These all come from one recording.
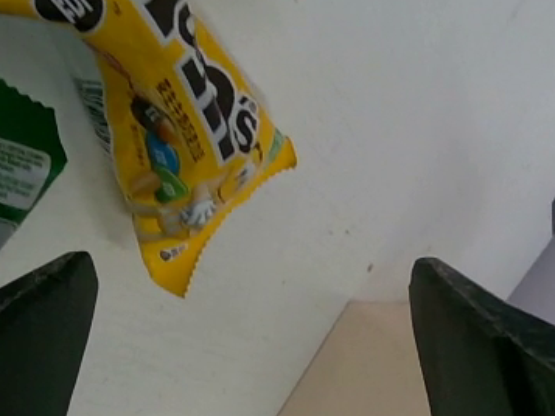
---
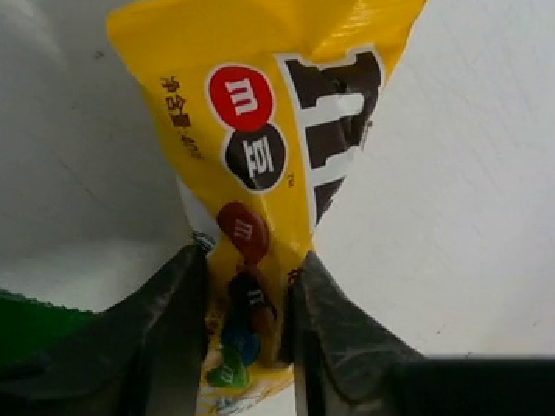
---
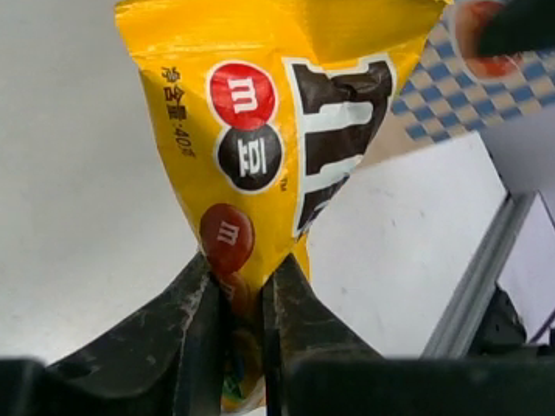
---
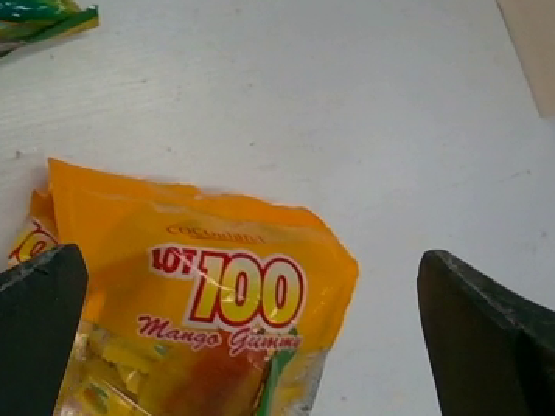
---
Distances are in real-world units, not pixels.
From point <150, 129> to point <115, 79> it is 1.1 inches.
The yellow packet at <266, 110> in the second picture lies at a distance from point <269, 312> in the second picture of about 1.8 inches.
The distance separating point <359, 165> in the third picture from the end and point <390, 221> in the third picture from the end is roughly 1.4 inches.
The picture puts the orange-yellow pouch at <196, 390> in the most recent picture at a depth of 9.3 inches.
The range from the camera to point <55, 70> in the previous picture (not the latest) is 13.3 inches.
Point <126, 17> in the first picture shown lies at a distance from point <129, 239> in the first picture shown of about 4.0 inches.
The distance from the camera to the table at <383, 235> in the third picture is 21.1 inches.
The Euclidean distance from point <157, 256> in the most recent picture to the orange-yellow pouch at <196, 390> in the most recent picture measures 2.2 inches.
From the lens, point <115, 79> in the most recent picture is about 11.1 inches away.
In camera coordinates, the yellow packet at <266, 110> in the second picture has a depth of 4.4 inches.
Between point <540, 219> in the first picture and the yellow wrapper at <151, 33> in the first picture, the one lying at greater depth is point <540, 219> in the first picture.
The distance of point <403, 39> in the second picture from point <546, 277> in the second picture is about 10.1 inches.
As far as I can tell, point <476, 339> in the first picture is 3.9 inches from the camera.
